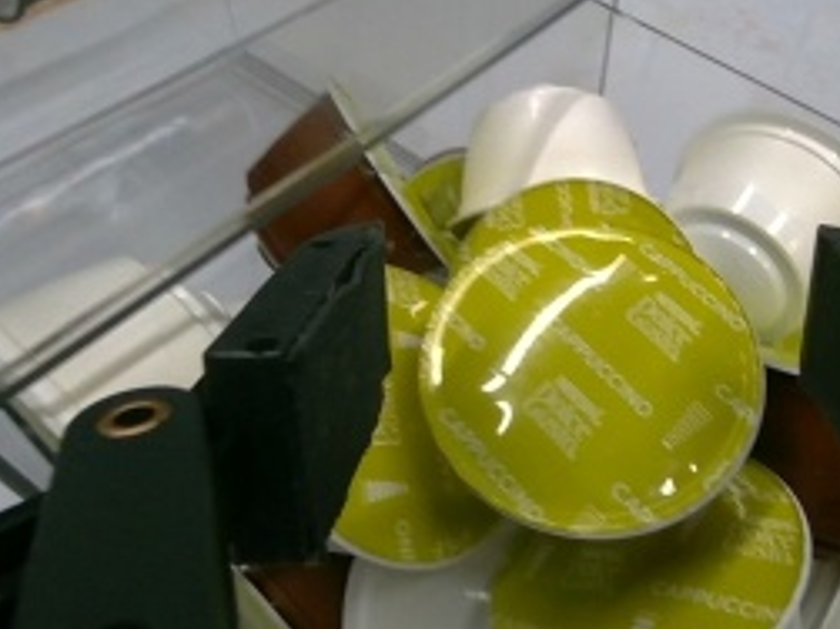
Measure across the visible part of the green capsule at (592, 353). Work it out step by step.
Physical size ≈ 4.6 cm
Edges: (592, 229), (592, 536)
Apparent size = 536 − 229 = 307 px
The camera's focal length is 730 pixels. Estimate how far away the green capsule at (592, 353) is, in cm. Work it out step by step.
Distance = focal length × physical size ÷ apparent size = 730 × 4.6 ÷ 307 = 10.9 cm
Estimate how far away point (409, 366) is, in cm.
12.7
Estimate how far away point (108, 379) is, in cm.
11.6
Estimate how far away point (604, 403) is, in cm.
10.4
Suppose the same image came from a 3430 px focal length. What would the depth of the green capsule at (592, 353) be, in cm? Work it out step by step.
Distance = focal length × physical size ÷ apparent size = 3430 × 4.6 ÷ 307 = 51.4 cm
